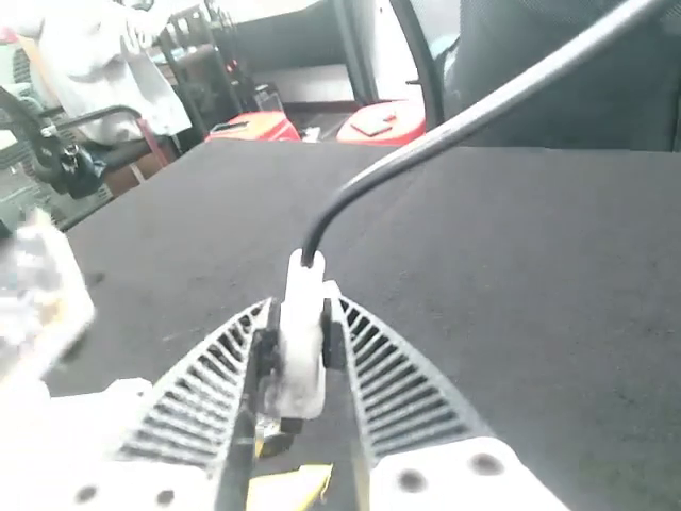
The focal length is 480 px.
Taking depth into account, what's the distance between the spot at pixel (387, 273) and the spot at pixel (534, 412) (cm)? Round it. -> 16 centimeters
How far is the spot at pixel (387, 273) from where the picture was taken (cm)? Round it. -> 38 centimeters
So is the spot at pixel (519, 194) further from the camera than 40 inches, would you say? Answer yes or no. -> no
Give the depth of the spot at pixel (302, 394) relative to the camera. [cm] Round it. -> 12 centimeters
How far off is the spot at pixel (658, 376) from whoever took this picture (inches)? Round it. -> 9 inches
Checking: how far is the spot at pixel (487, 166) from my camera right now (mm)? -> 467 millimeters
